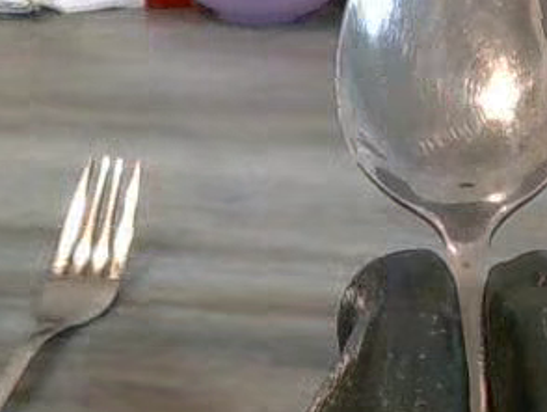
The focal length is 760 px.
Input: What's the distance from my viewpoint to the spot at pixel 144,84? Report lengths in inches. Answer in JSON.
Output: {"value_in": 17.1}
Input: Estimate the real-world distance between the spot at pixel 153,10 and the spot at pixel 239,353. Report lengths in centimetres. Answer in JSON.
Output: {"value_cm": 41.4}
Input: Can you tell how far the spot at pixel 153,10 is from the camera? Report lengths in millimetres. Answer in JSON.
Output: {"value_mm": 583}
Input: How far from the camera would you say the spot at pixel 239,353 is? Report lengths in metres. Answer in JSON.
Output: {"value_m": 0.221}
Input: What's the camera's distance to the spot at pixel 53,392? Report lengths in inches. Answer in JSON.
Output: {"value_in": 8.2}
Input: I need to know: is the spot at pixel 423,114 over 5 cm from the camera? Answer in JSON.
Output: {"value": true}
